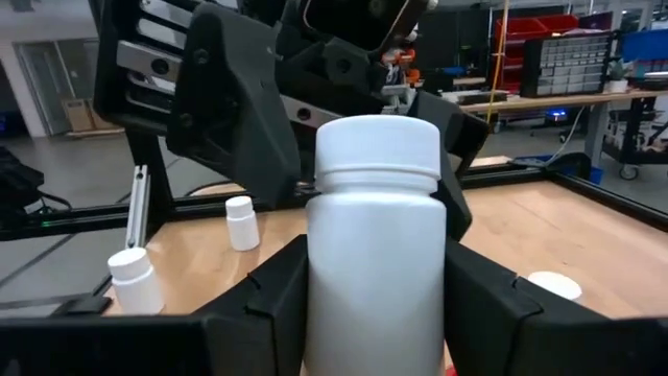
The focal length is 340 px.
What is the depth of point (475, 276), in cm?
7.5
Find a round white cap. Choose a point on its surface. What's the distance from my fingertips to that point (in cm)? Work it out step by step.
Where the fingertips would meet: at (368, 248), depth: about 10.9 cm
Round white cap: at (240, 204), depth: about 46.9 cm
Ahead = object depth - fingertip depth = 46.9 - 10.9 = 36.0 cm
Right of the fingertips: about -14.3 cm
Down from the fingertips: about 0.0 cm
Total distance = sqrt(ahead^2 + right^2 + down^2) = sqrt(36.0^2 + (-14.3)^2 + 0.0^2) = 38.7 cm
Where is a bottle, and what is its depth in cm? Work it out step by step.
Position in the image: (377, 218)
Edges: (308, 245), (443, 246)
Span in the image = sqrt((443 - 308)^2 + (246 - 245)^2) = 135 px
Real span: about 3.4 cm
Distance = focal length * real span / span in the image = 340 * 3.4 / 135 = 8.6 cm
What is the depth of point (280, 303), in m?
0.07
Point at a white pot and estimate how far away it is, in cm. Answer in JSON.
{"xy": [618, 87], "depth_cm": 236.1}
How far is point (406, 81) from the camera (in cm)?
222.1
